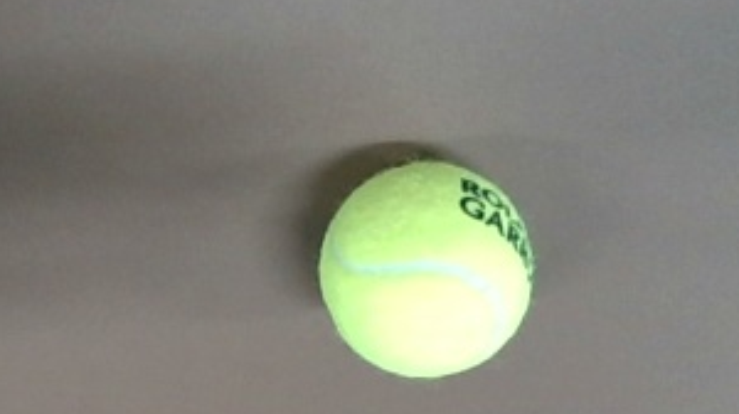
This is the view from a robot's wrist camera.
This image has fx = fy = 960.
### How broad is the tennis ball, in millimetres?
68 mm

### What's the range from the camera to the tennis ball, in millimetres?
277 mm

